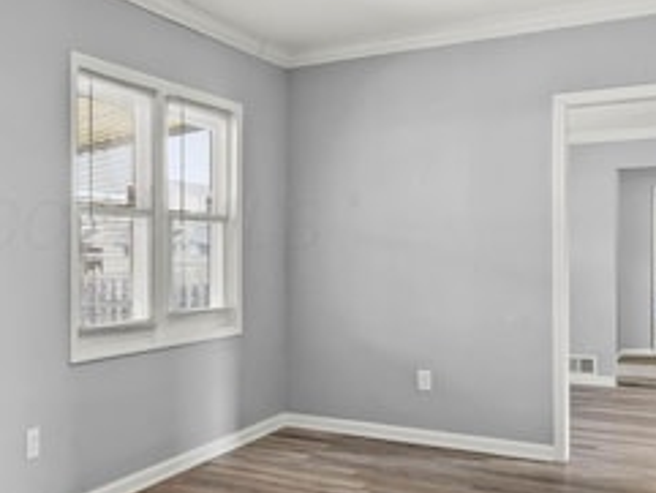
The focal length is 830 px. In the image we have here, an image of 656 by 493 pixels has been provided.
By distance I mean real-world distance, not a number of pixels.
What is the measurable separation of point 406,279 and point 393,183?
64 cm

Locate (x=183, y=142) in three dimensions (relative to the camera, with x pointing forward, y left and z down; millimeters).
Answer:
(4875, 877, -620)

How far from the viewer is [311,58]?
5852 millimetres

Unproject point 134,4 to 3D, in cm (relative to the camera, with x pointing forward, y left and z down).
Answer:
(424, 103, -128)

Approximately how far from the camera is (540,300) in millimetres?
5366

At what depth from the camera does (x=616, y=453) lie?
5709 millimetres

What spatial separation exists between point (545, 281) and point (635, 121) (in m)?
3.42

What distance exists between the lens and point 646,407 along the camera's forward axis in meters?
7.44

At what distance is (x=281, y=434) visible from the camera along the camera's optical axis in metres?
5.70

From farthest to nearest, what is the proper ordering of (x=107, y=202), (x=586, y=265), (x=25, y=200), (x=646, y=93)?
(x=586, y=265) > (x=646, y=93) > (x=107, y=202) > (x=25, y=200)

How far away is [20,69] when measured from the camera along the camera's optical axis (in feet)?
11.1

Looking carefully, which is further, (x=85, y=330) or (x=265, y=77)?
(x=265, y=77)

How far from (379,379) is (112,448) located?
7.17 ft

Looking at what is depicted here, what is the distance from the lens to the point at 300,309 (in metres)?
5.95

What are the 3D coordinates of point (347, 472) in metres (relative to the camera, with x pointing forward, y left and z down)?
(4.84, -0.07, 1.27)

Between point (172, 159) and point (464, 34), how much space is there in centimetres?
204

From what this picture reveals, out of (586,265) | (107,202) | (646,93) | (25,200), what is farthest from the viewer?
(586,265)

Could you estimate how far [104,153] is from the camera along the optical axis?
4.10 metres

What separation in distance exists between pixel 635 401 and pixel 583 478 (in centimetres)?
288

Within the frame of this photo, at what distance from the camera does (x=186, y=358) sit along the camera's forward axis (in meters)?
4.73

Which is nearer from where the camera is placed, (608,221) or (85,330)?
(85,330)

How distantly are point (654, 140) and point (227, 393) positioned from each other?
5669 millimetres

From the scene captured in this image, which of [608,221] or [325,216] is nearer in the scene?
[325,216]
